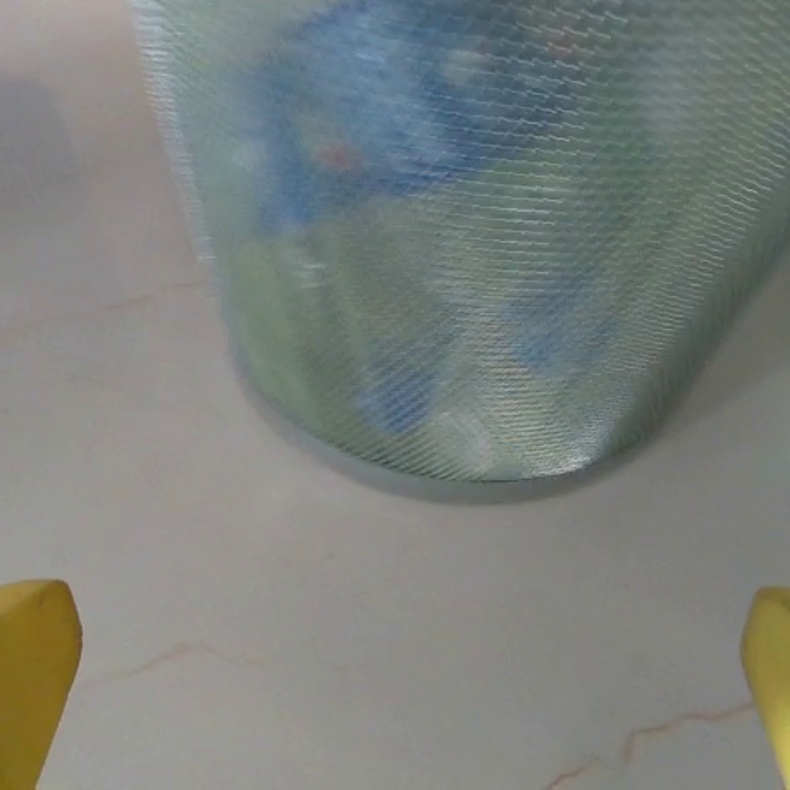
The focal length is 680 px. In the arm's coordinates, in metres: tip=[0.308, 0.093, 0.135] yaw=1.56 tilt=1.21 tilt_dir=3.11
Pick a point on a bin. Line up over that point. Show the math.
Bin: at (494, 222)
Going straight down, the gripper lands: below the picture
Offset right in the picture ≈ 0.017 m
Offset up in the picture ≈ 0.086 m
Picture right, in the arm's axes = (cos(yaw), sin(yaw)) = (cos(1.56), sin(1.56)) = (0.011, 1.000)
Picture up, in the arm's axes = (-sin(yaw), cos(yaw)) = (-1.000, 0.011)
Move = offset right × picture right + offset up × picture up = 0.017 × (0.011, 1.000) + 0.086 × (-1.000, 0.011) = (-0.086, 0.018) m
Goal = tip + move = (0.308, 0.093) + (-0.086, 0.018) = (0.222, 0.111) m
Distance to move = √((-0.086)² + 0.018²) = 0.088 m
Lined up before moving (within 0.02 m)? 0.088 ≥ 0.02, so no
